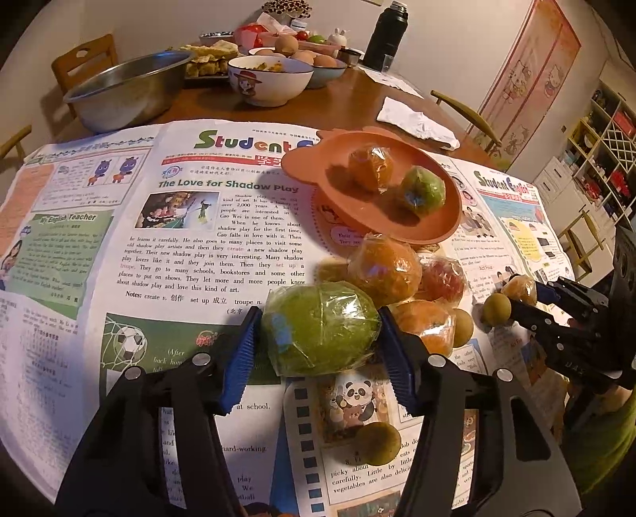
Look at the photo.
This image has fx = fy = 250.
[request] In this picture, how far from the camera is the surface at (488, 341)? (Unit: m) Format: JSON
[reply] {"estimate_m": 0.149}
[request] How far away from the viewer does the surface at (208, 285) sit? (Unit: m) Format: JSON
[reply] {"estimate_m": 0.129}
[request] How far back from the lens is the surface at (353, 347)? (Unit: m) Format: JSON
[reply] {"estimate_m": 0.095}
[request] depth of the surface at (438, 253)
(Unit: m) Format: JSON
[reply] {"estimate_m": 0.188}
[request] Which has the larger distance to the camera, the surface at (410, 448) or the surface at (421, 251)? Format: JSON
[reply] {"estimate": "surface at (421, 251)"}
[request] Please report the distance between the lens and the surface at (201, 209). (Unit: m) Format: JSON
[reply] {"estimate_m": 0.156}
